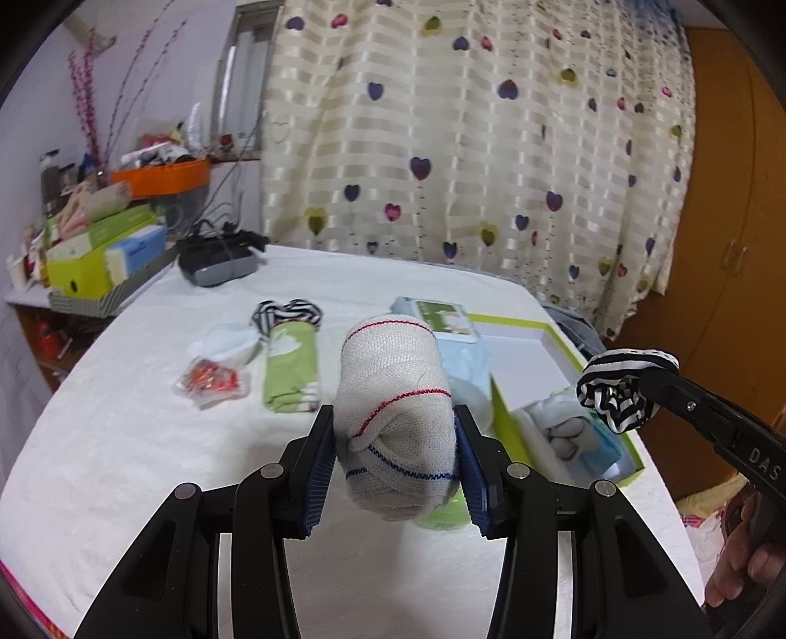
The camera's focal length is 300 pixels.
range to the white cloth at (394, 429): 90 mm
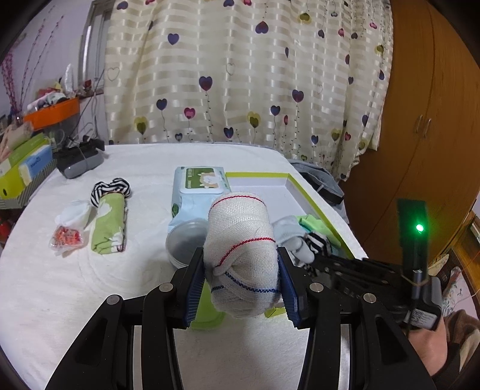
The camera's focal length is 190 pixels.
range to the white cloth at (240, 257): 91 mm
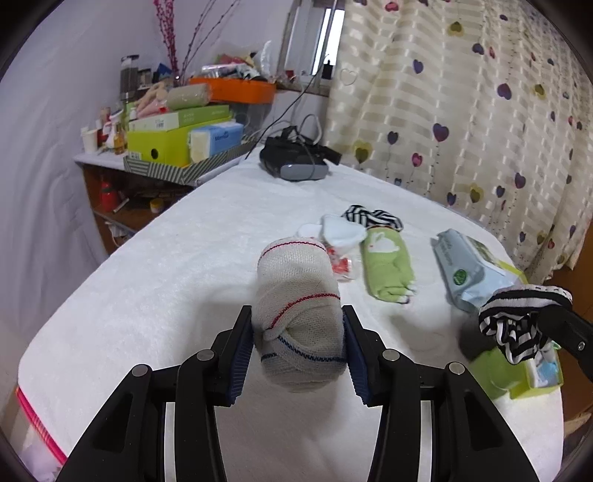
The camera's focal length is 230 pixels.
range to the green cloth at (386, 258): 261 mm
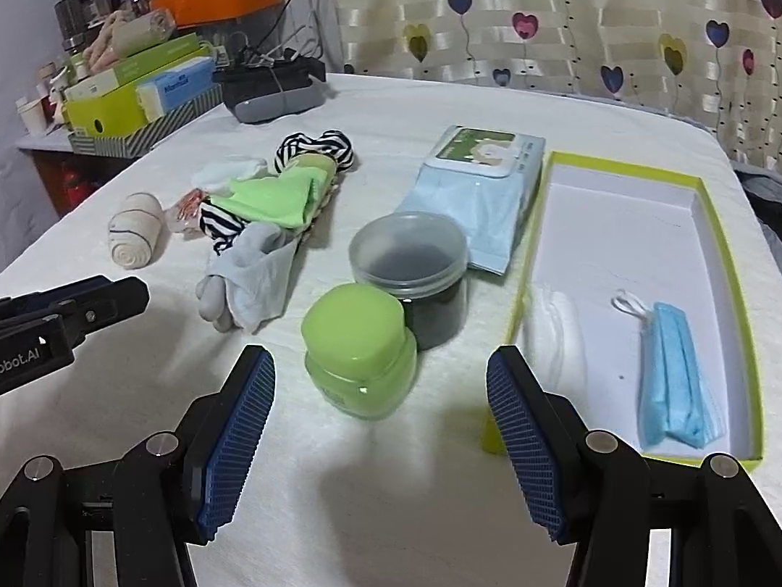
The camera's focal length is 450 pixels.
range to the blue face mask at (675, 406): 171 mm
